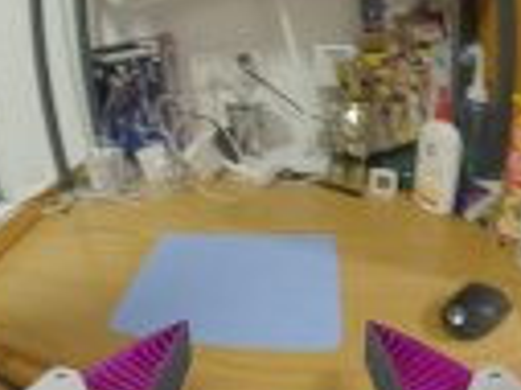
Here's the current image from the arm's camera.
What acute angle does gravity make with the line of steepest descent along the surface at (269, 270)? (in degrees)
89

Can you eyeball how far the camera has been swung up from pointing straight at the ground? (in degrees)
64

